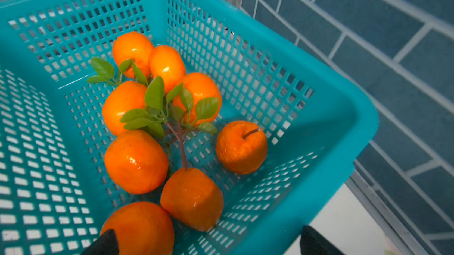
<question>Toward which side of the frame must the orange @ 135,158 be moved to get to the teal basket @ 31,195? Say left or right.</question>
<answer>left</answer>
<question>Would a 1 in gap between the fingers be too small for the orange @ 135,158?</question>
<answer>yes</answer>
